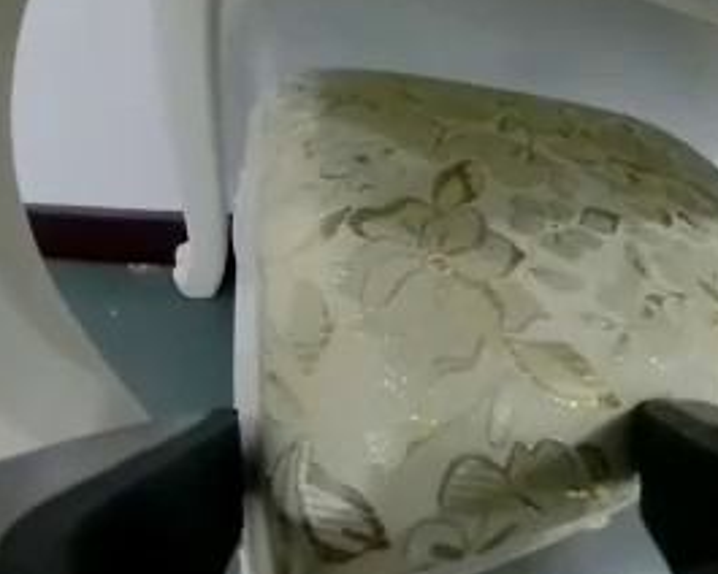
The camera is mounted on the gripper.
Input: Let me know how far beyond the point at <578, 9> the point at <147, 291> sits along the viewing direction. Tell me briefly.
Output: It's 22.3 cm deeper.
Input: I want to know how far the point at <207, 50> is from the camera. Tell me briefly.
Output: About 34.5 cm from the camera.
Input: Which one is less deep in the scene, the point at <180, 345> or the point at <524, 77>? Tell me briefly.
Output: Closer: the point at <524, 77>
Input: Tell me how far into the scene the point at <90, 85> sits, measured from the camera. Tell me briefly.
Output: Estimated at 42.9 cm.
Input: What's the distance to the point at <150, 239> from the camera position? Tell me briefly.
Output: About 60.7 cm.
